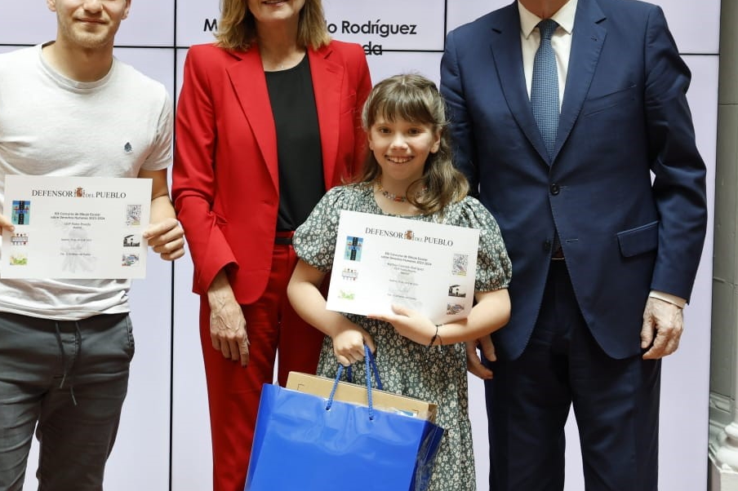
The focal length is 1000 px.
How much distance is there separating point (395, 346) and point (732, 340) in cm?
161

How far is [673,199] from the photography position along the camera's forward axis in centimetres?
263

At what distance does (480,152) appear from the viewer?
2.66m

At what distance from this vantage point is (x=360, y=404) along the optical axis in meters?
2.43

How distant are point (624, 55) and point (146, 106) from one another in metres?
1.24

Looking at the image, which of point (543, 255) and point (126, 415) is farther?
point (126, 415)

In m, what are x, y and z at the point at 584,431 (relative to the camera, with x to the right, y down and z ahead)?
(0.57, 0.49, 2.72)

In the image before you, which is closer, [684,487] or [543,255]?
[543,255]

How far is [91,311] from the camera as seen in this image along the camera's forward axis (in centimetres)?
253

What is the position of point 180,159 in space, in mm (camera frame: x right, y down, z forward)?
(-521, -237, 2730)

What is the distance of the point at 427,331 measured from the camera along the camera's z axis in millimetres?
2458

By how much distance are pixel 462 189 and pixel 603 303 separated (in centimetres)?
46

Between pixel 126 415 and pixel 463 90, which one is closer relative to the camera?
pixel 463 90

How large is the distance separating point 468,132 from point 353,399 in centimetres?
77

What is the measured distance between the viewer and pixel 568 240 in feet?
8.42

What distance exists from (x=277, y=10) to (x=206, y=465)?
5.89 ft

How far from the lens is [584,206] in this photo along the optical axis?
257 cm

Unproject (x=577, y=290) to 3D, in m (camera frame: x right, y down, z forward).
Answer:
(0.52, 0.11, 2.58)

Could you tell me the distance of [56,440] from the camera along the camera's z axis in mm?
2660

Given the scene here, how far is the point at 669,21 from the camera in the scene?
357cm

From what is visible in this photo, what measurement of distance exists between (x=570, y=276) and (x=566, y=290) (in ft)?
0.15
